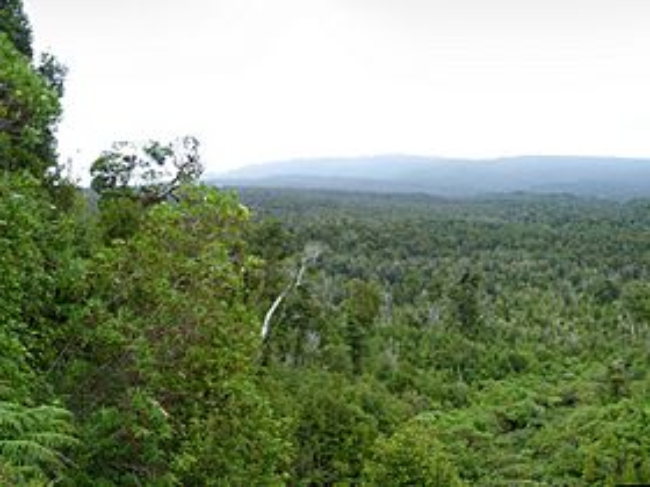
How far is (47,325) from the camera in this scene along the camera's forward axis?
44.9 feet

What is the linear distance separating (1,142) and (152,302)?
4467 millimetres

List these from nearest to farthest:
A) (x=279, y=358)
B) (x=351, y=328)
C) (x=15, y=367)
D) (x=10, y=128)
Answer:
(x=15, y=367) < (x=10, y=128) < (x=279, y=358) < (x=351, y=328)

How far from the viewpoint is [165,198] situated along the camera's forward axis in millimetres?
19319

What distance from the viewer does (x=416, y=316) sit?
79.9 metres

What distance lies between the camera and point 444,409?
66.2 meters

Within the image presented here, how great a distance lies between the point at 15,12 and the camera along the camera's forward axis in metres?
24.1

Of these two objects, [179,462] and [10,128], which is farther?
[10,128]

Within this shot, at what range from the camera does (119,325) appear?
45.9 ft

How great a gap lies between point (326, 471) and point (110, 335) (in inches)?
952

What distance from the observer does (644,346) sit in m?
75.2

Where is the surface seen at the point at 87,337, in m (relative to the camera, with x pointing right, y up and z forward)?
(-2.90, -1.13, 13.81)

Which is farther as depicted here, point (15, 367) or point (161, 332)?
point (161, 332)

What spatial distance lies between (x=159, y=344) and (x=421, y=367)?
57.0 m

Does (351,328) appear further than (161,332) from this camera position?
Yes

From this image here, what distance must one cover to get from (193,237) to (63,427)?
5879mm

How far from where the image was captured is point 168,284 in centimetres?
1484

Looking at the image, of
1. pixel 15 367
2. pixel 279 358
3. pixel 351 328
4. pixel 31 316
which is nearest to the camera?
pixel 15 367

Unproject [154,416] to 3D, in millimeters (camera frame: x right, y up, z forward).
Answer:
(-1969, -1963, 13097)

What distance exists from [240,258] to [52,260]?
6.66m

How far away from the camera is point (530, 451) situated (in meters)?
60.0

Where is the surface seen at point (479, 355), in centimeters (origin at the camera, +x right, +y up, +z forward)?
(952, -717, 7576)

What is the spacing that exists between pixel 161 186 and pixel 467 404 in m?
51.4
